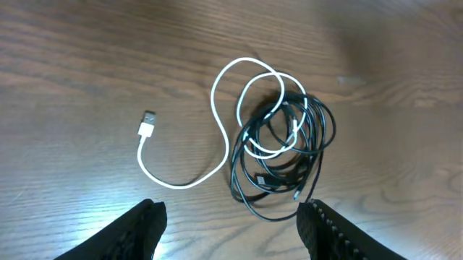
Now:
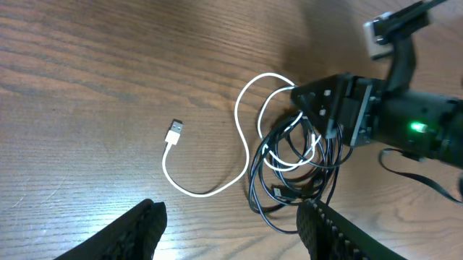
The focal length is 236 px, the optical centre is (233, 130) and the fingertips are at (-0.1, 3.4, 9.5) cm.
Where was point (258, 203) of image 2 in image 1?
[242, 192]
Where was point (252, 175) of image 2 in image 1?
[232, 164]
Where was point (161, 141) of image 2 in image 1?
[135, 134]
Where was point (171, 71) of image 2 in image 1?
[142, 60]
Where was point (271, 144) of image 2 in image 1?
[252, 132]
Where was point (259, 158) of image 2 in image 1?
[240, 147]
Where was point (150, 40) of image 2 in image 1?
[117, 29]
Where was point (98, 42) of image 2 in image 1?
[59, 32]
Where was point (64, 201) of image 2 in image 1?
[32, 202]
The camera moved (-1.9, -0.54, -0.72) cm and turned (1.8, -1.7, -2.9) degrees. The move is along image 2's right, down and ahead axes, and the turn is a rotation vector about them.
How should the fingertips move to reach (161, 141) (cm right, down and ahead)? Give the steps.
Match in image 1: (135, 134)
Lens distortion: small
Without the rotation = (135, 134) rotated by (-1.8, 1.7, 2.9) degrees = (143, 137)
Parallax in x = 143 - 161 = -18 px
Pixels from centre = 143 - 233 = -90 px
Depth = (focal length * move right - pixels from centre * move ahead) / parallax = (236 * (-1.9) - (-90) * (-0.72)) / (-18) = (-448.4 - 64.8) / (-18) = -513.2 / (-18) = 28.5 cm
Right of the camera = (x - centre x) * depth / focal length = (161 - 233) * 28.5 / 236 = -8.7 cm
Down from the camera = (y - centre y) * depth / focal length = (141 - 130) * 28.5 / 236 = 1.3 cm
Offset = (right, down, depth) - fingertips = (-8.7, 1.3, 28.5) - (-0.1, 3.4, 9.5) = (-8.6, -2.1, 19.0) cm
Is that point where the fingertips would close? no
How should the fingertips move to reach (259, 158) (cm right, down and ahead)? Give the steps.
Match in image 1: (240, 147)
Lens distortion: small
Without the rotation = (240, 147) rotated by (-1.8, 1.7, 2.9) degrees = (246, 155)
Parallax in x = 246 - 259 = -13 px
Pixels from centre = 246 - 233 = 13 px
Depth = (focal length * move right - pixels from centre * move ahead) / parallax = (236 * (-1.9) - 13 * (-0.72)) / (-13) = (-448.4 - (-9.36)) / (-13) = -439.04 / (-13) = 33.8 cm
Right of the camera = (x - centre x) * depth / focal length = (259 - 233) * 33.8 / 236 = 3.7 cm
Down from the camera = (y - centre y) * depth / focal length = (158 - 130) * 33.8 / 236 = 4.0 cm
Offset = (right, down, depth) - fingertips = (3.7, 4.0, 33.8) - (-0.1, 3.4, 9.5) = (3.8, 0.6, 24.3) cm
Is that point where the fingertips would close? no
